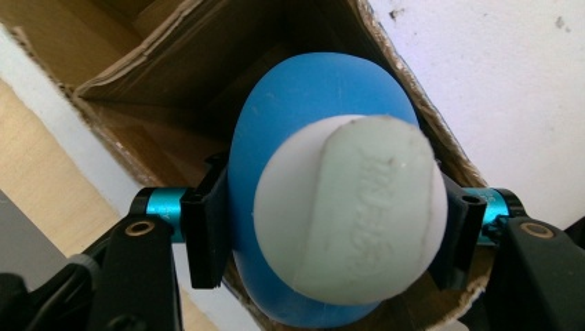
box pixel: (138, 83)
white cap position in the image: (349, 207)
